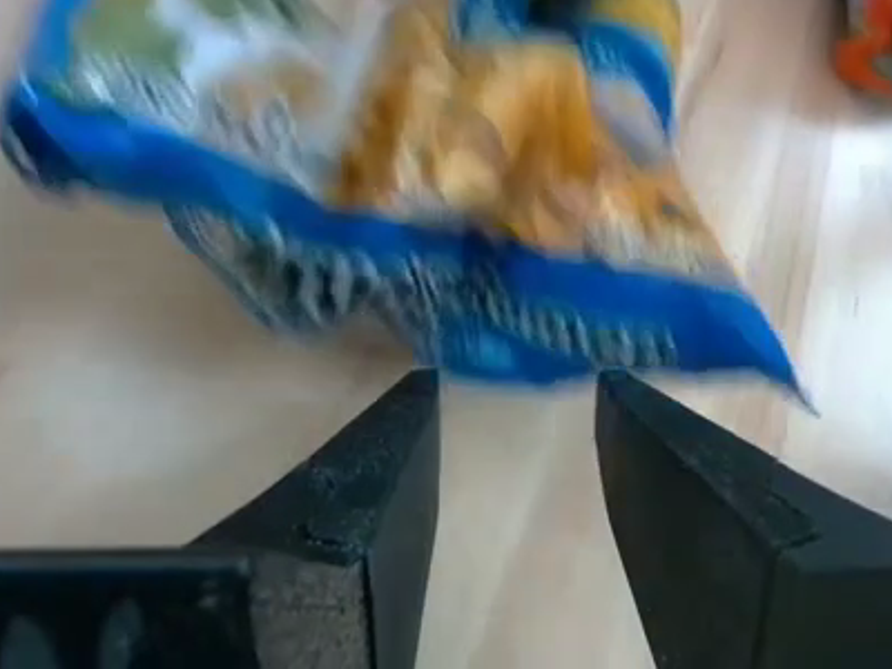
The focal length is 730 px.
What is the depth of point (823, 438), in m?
0.210
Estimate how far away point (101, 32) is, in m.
0.089
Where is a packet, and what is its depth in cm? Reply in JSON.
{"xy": [297, 81], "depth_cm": 9.7}
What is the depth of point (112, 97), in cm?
8.5
